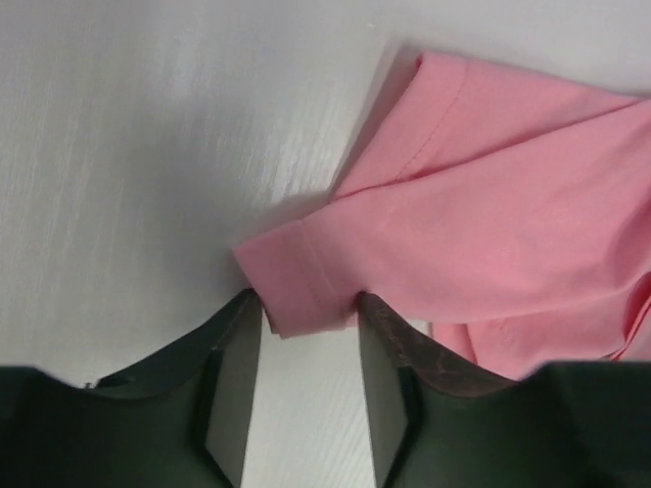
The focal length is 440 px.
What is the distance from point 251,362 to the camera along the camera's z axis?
0.423 ft

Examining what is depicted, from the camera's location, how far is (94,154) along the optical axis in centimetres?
11.3

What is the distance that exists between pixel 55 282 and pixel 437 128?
0.126m

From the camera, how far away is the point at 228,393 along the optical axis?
88mm

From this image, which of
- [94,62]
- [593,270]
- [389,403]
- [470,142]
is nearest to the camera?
[389,403]

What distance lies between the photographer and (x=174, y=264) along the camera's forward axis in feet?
0.438

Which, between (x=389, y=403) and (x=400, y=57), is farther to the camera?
(x=400, y=57)

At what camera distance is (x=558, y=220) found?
0.187 metres

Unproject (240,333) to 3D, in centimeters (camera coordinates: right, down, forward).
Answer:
(-2.0, 2.2, 10.6)

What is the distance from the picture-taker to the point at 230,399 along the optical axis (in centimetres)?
9.2

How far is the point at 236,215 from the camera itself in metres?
0.136

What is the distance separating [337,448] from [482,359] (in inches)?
3.00

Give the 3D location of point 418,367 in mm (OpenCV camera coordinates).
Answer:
(17, 23, 81)

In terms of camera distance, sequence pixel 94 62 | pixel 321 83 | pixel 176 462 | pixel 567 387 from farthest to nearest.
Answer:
pixel 321 83 → pixel 94 62 → pixel 176 462 → pixel 567 387

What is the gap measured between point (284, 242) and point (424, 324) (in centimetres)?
7.6

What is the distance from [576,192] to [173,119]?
0.161m

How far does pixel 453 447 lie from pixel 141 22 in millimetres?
113

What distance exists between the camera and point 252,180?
0.439 feet

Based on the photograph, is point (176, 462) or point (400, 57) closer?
point (176, 462)

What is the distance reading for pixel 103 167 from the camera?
0.115 meters

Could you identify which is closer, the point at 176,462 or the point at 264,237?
the point at 176,462

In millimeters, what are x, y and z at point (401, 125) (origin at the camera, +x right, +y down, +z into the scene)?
(24, -38, 142)

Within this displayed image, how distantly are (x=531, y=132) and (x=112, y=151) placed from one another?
142mm
